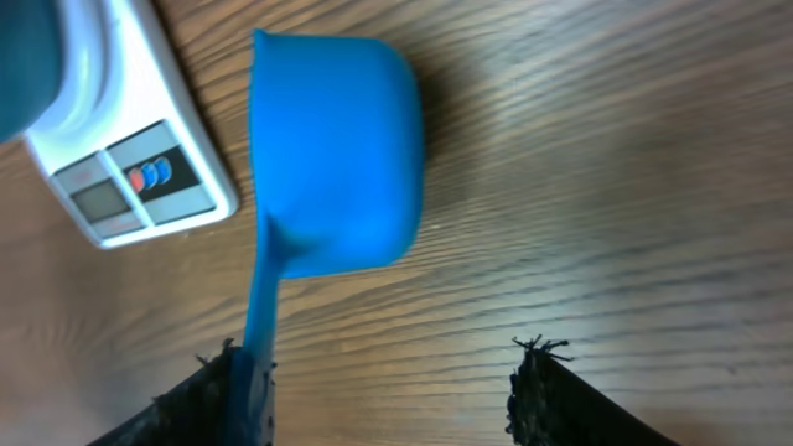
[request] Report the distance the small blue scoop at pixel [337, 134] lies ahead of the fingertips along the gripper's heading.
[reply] 46 millimeters
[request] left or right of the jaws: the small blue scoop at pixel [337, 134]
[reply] left
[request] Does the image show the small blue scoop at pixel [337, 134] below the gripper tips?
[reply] no
